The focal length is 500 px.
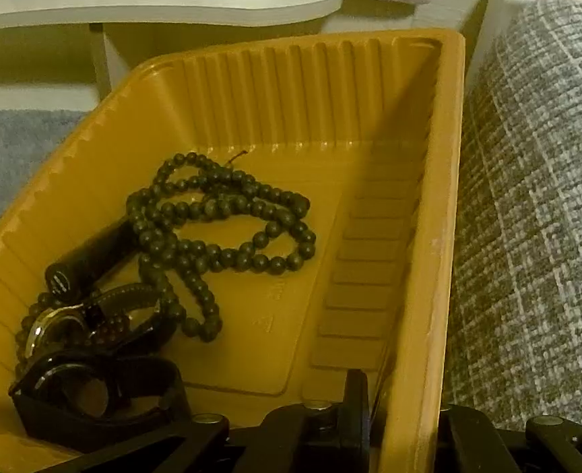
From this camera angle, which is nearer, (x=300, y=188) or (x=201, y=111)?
(x=300, y=188)

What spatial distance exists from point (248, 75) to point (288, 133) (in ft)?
0.142

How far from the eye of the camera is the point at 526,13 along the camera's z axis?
0.235m

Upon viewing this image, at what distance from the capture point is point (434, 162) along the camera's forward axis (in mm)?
155

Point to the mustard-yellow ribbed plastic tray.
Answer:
(430,174)

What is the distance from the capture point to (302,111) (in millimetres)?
292

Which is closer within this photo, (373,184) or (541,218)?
(541,218)

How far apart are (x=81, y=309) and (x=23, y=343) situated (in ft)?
0.107

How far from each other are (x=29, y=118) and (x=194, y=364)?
0.900 feet

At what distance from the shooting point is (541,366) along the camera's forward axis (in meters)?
0.158

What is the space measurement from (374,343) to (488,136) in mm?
116

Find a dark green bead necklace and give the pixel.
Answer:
(221, 228)

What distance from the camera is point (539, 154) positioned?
0.190 meters

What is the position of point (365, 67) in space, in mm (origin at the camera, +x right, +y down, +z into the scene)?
(39, -95, 268)

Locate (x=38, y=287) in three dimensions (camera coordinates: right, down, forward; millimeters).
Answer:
(-116, 21, 209)

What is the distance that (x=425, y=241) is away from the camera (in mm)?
129

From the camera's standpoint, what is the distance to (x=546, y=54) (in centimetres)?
20.4

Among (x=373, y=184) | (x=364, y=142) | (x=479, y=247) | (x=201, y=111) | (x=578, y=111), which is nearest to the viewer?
(x=578, y=111)

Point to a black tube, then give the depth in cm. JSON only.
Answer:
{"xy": [89, 262], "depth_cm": 22.1}

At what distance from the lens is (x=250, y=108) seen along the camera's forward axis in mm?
303
